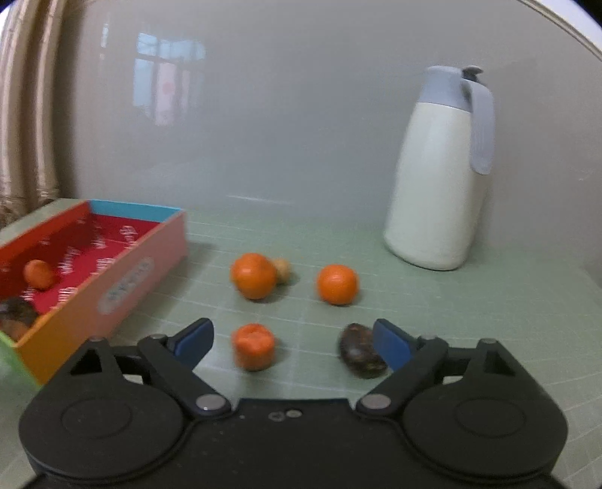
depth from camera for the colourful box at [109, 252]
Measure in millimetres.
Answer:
Roughly 295 mm.
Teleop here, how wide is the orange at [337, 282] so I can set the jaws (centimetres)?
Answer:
Roughly 3.9 cm.
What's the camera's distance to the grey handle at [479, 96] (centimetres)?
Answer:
Roughly 21.0 cm.
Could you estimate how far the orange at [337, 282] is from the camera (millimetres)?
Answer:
Roughly 246 mm.
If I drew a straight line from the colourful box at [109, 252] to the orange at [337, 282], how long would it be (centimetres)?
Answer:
Roughly 27.4 cm.
